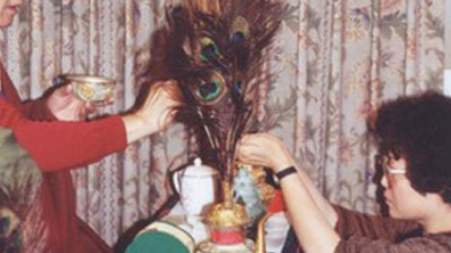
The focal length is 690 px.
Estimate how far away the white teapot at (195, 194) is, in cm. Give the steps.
Edge pixels: (196, 157), (196, 222)
Real size ≈ 16.8 cm
Size in pixels = 222 - 157 = 65 px
Distance = focal length × real size / size in pixels = 690 × 16.8 / 65 = 178.3 cm
